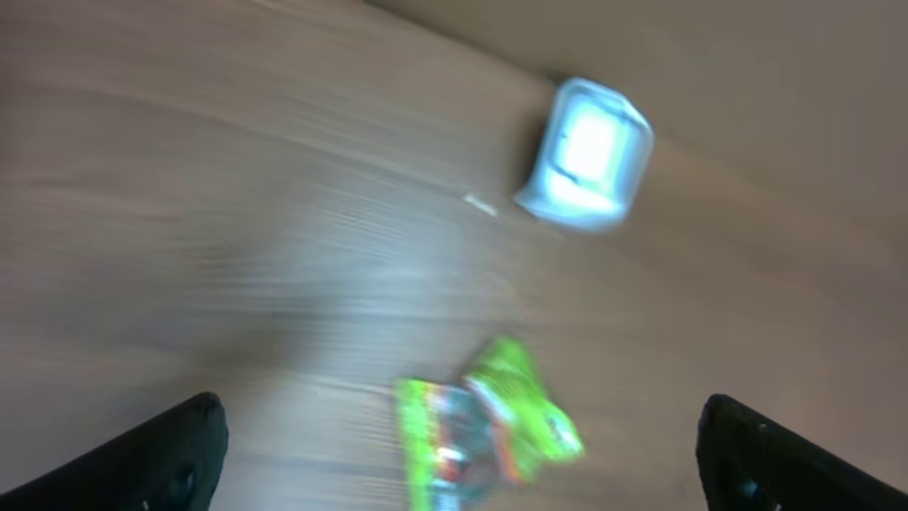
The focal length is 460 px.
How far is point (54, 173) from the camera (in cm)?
36.4
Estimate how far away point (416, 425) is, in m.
0.451
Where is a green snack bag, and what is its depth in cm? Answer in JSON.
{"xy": [536, 439], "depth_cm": 47.2}
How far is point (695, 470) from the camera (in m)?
0.569
